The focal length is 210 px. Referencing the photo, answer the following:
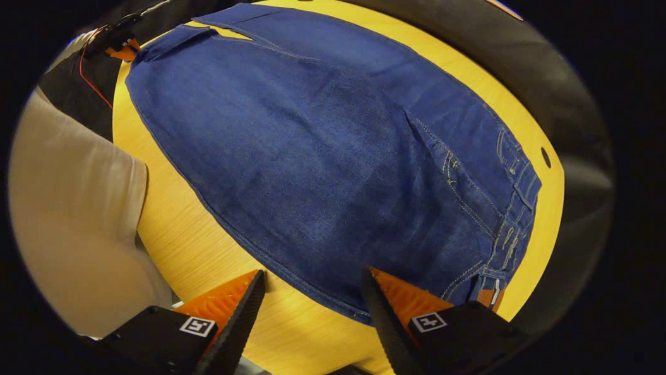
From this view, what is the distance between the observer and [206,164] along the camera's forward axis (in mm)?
169

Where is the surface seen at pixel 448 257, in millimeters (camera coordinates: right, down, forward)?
(106, 69, 150)

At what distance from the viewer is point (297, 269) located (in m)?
0.148

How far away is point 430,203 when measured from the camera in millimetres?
169

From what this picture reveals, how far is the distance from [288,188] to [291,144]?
0.047 metres

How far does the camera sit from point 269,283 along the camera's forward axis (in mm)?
150

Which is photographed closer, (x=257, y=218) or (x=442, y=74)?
(x=257, y=218)

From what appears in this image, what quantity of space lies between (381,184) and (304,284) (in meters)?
0.115

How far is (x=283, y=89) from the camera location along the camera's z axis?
0.189 m

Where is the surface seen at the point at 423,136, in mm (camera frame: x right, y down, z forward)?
(92, -57, 183)

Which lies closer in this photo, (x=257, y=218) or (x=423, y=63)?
(x=257, y=218)

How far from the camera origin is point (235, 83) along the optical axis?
7.51 inches

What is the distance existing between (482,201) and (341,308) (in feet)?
0.559

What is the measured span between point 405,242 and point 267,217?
0.119m

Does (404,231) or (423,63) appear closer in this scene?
(404,231)

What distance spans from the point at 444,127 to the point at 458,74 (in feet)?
0.587

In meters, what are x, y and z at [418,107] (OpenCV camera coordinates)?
(0.097, -0.101, 0.195)

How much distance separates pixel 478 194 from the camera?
161 millimetres

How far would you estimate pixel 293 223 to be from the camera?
159 millimetres

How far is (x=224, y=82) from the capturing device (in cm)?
19.1

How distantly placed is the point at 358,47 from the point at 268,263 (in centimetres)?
31.4
